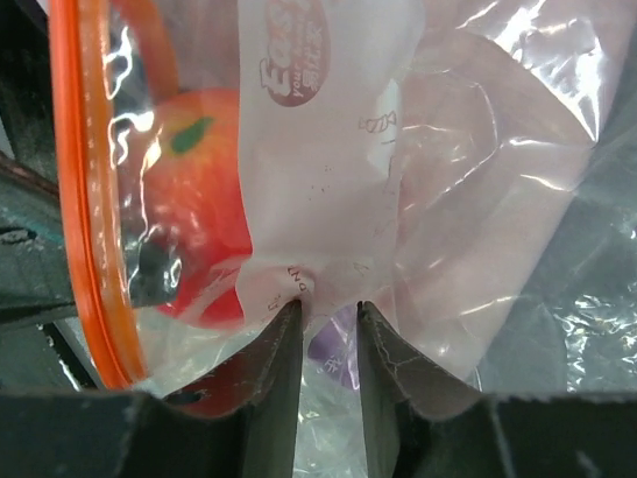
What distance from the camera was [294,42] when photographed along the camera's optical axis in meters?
0.105

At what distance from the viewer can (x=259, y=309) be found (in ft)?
0.453

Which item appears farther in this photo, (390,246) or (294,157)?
(390,246)

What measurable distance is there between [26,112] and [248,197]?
12.1 cm

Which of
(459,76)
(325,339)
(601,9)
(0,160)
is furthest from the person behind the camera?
(325,339)

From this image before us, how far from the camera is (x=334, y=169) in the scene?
4.86 inches

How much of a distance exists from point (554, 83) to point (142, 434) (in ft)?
0.481

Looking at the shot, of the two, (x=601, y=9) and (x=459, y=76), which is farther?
(x=459, y=76)

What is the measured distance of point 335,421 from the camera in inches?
7.55

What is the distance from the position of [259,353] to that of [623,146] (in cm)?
12.9

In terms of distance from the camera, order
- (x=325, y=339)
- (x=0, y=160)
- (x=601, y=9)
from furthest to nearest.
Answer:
(x=325, y=339) → (x=601, y=9) → (x=0, y=160)

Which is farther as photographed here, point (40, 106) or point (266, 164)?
point (40, 106)

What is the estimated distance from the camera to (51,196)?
105 millimetres

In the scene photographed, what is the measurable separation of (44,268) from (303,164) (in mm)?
67

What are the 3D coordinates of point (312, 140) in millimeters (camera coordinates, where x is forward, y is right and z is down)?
(118, -1, -25)

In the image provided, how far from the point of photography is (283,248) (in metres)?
0.127

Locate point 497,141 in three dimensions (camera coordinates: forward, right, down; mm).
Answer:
(149, 59, -32)

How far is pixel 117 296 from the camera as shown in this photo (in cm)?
10.7

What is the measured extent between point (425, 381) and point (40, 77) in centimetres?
17.6

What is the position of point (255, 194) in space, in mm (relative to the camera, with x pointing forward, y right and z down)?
(116, -16, -11)

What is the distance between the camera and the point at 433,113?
0.157 meters

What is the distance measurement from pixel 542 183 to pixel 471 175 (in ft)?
0.075

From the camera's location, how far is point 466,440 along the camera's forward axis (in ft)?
0.121
